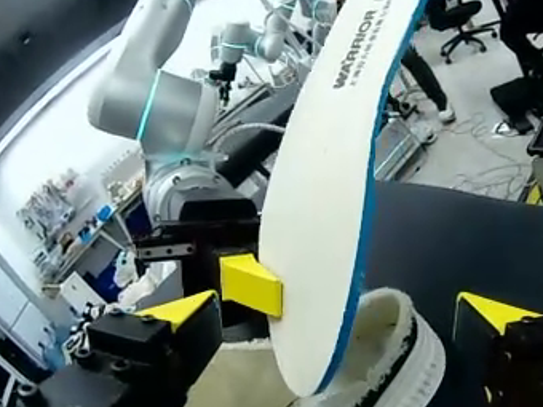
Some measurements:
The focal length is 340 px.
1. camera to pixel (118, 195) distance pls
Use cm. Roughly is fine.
413
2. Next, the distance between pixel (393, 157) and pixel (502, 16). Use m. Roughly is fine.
0.98
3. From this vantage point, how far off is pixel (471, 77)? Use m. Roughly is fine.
2.23
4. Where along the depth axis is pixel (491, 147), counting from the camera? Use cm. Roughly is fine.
147
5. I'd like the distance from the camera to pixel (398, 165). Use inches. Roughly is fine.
69
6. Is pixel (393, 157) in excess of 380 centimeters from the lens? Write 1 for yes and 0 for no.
0
